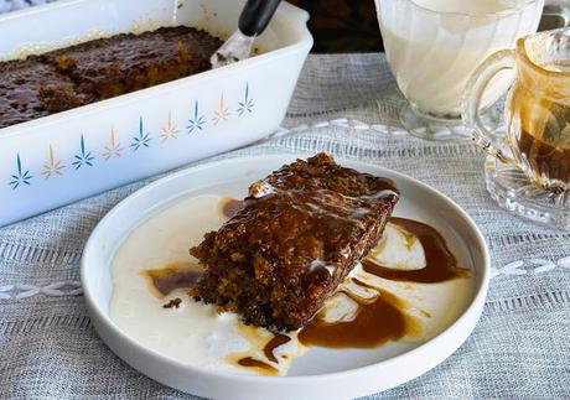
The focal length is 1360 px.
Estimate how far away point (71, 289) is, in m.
0.718
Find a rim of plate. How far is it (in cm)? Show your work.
Location: (281, 379)
Opposite edges: (81, 271), (486, 279)
Apparent size = √((486 - 81)² + (279 - 271)²) = 405 px
True size ≈ 19.8 cm
Distance from the camera = focal length × true size / apparent size = 1360 × 19.8 / 405 = 66.5 cm
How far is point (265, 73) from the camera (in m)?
0.821
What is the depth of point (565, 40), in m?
0.789
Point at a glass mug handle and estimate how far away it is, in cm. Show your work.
Location: (475, 102)
Opposite edges: (481, 147), (491, 55)
Apparent size = √((491 - 481)² + (147 - 55)²) = 93 px
True size ≈ 5.5 cm
Distance from the camera = focal length × true size / apparent size = 1360 × 5.5 / 93 = 80.4 cm
